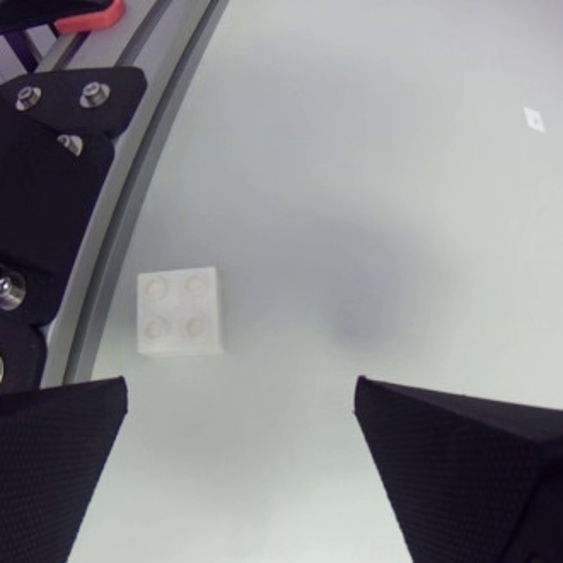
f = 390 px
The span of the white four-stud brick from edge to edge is 1.3 inches.
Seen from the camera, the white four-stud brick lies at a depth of 5.7 inches.
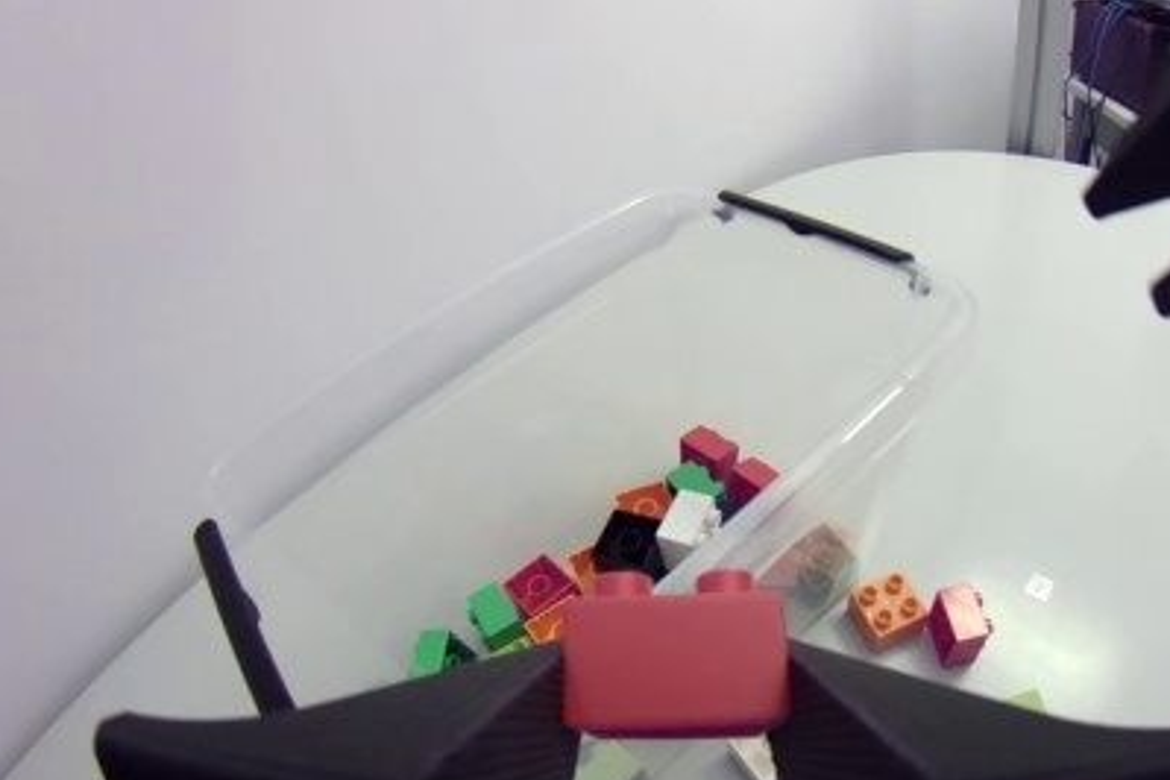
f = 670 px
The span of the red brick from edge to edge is 0.8 inches.
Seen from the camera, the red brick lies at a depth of 3.5 inches.
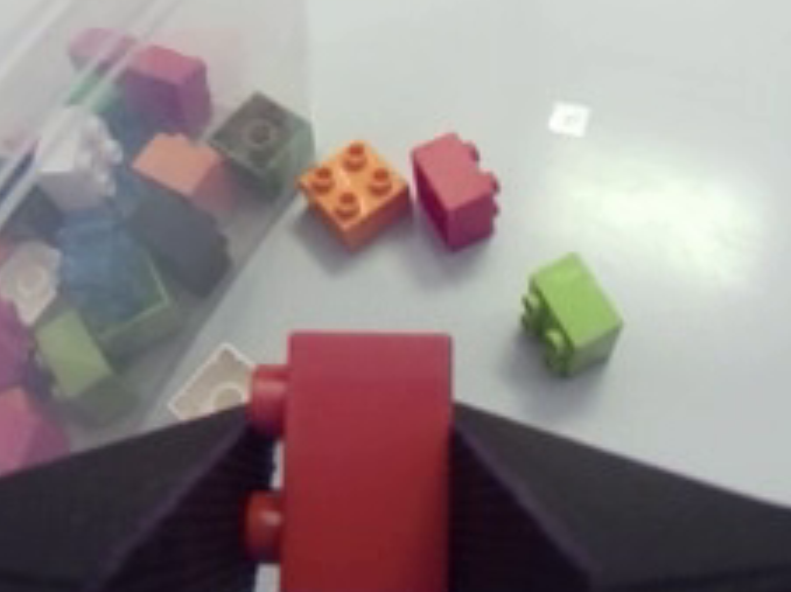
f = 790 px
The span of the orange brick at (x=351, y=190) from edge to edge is 1.4 inches.
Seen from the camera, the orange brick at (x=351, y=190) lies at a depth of 11.9 inches.
